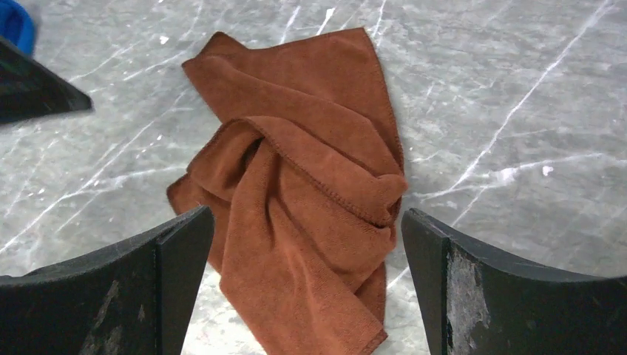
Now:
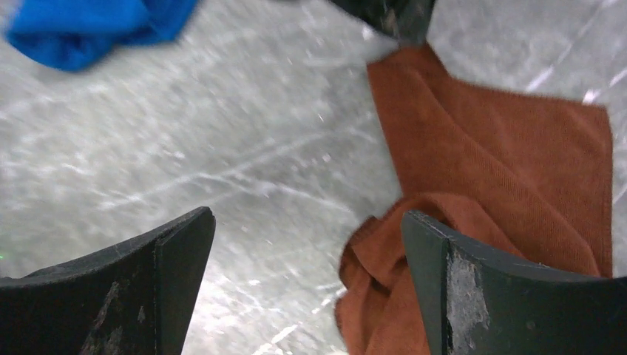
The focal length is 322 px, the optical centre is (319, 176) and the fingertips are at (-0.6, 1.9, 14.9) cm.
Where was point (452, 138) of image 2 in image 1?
[255, 87]
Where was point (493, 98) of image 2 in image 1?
[281, 51]
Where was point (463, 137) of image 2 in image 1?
[264, 84]
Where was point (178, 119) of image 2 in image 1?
[33, 165]
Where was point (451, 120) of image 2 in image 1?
[251, 77]
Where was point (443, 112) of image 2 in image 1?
[243, 74]
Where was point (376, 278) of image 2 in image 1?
[216, 194]
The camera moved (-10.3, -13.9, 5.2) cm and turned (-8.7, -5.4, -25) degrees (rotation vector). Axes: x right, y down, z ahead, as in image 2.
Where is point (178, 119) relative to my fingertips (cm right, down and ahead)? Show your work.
In image 1: (33, 165)
Lens distortion: small
Corrected for the turn = (33, 165) rotated by (8.7, 5.4, 25) degrees = (112, 8)
Parallax in y = 8 - 119 = -111 px
Pixels from centre = 8 - 176 = -168 px
Depth = (focal length * move down - pixels from centre * move ahead) / parallax = (322 * (-13.9) - (-168) * 5.2) / (-111) = (-4475.8 - (-873.6)) / (-111) = -3602.2 / (-111) = 32.5 cm
Right of the camera = (x - centre x) * depth / focal length = (178 - 319) * 32.5 / 322 = -14.2 cm
Down from the camera = (y - centre y) * depth / focal length = (119 - 176) * 32.5 / 322 = -5.8 cm
Offset = (right, down, depth) - fingertips = (-14.2, -5.8, 32.5) - (-0.6, 1.9, 14.9) = (-13.6, -7.7, 17.6) cm
Between the fingers? no
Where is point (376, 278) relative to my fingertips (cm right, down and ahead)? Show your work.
In image 1: (216, 194)
Lens distortion: small
Corrected for the turn = (216, 194) rotated by (8.7, 5.4, 25) degrees = (259, 108)
Parallax in y = 108 - 278 = -170 px
Pixels from centre = 108 - 176 = -68 px
Depth = (focal length * move down - pixels from centre * move ahead) / parallax = (322 * (-13.9) - (-68) * 5.2) / (-170) = (-4475.8 - (-353.6)) / (-170) = -4122.2 / (-170) = 24.2 cm
Right of the camera = (x - centre x) * depth / focal length = (376 - 319) * 24.2 / 322 = 4.3 cm
Down from the camera = (y - centre y) * depth / focal length = (278 - 176) * 24.2 / 322 = 7.7 cm
Offset = (right, down, depth) - fingertips = (4.3, 7.7, 24.2) - (-0.6, 1.9, 14.9) = (4.9, 5.8, 9.3) cm
Between the fingers? no
